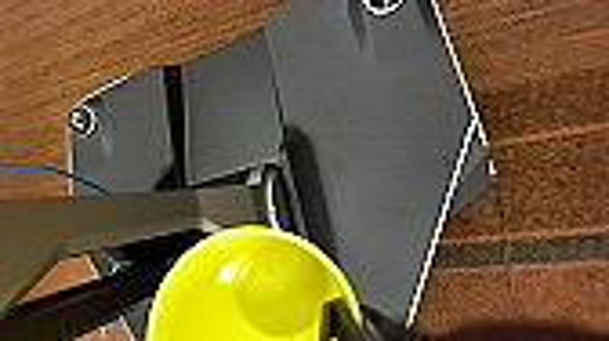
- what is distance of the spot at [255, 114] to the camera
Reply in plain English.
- The spot at [255, 114] appears at a camera distance of 20.5 inches.
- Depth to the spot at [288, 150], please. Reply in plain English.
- The camera is separated from the spot at [288, 150] by 15.9 inches.
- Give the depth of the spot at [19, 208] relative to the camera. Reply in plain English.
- Along the camera's viewing axis, the spot at [19, 208] is 6.6 inches out.
